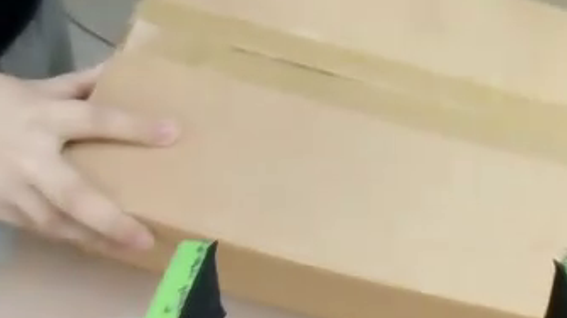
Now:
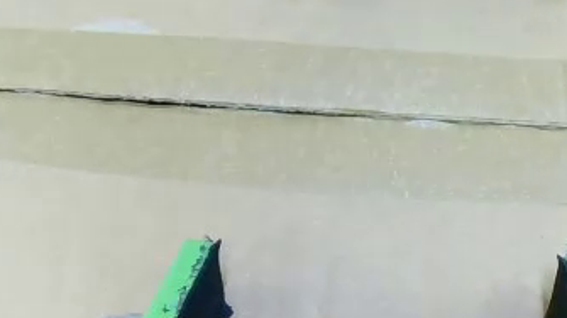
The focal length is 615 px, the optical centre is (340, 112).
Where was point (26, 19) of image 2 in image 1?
[250, 22]
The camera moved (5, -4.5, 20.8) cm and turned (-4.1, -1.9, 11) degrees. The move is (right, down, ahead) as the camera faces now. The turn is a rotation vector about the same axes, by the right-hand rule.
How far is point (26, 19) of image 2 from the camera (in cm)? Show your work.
Match in image 1: (250, 22)
Lens distortion: too large to triangulate
Depth by eye ≈ 19.5 cm
